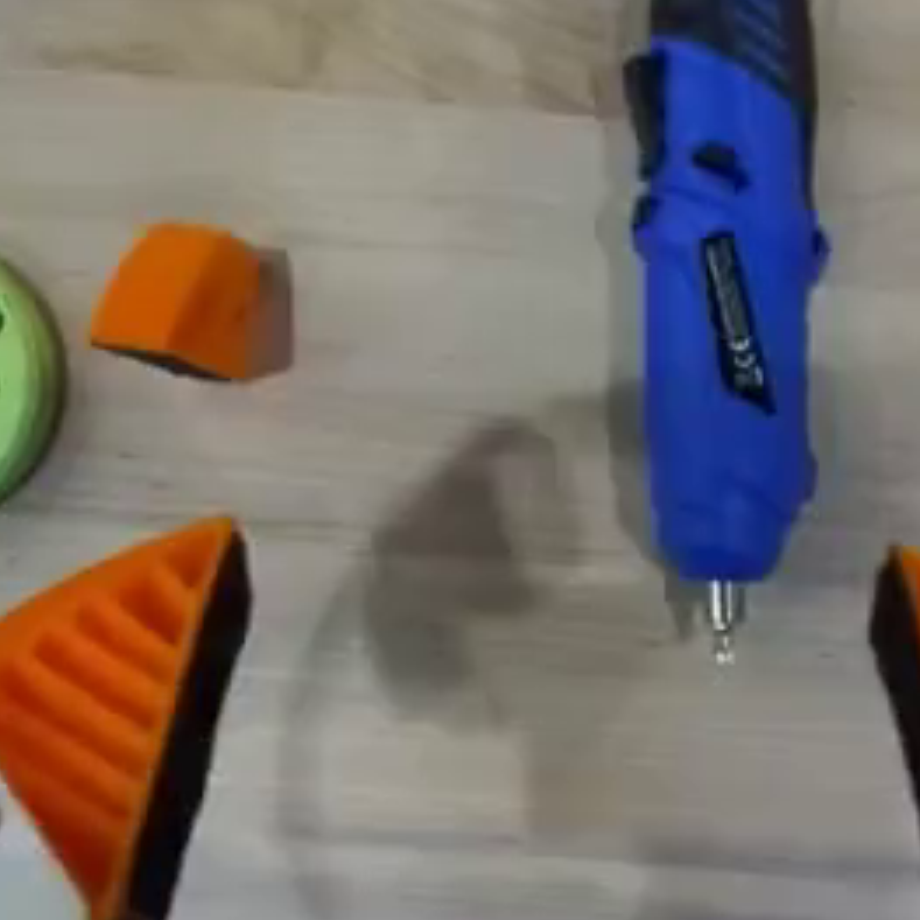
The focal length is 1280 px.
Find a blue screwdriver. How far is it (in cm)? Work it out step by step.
Pixel: (725, 103)
Endpoints: (646, 269), (824, 261)
Size in pixels = sqrt((824 - 646)^2 + (269 - 261)^2) = 178 px
Physical size ≈ 5.1 cm
Depth = focal length * physical size / size in pixels = 1280 * 5.1 / 178 = 36.7 cm
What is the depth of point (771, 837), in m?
0.389
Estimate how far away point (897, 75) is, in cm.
39.0
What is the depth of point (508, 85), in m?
0.389
